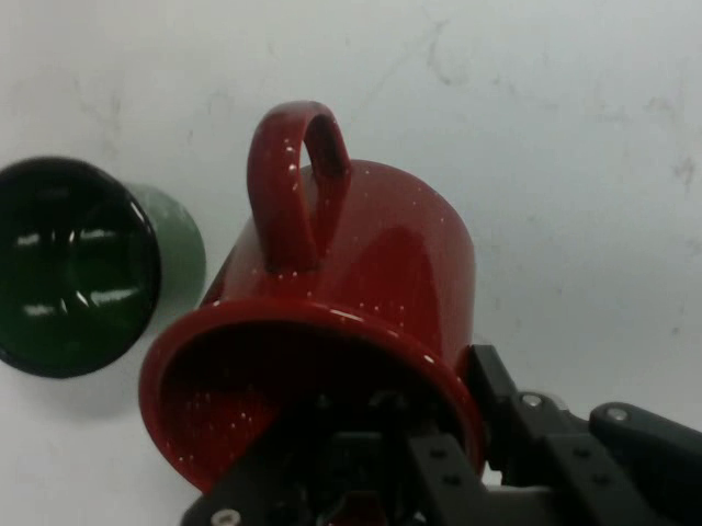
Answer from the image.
I want to know how far the surface at (654, 98) is from the surface at (669, 412). Answer: Approximately 153 mm.
distance from camera to the surface at (637, 33)? Answer: Approximately 319 mm.
The surface at (479, 431) is it farther from camera than the surface at (654, 98)? (Y/N) Answer: N.
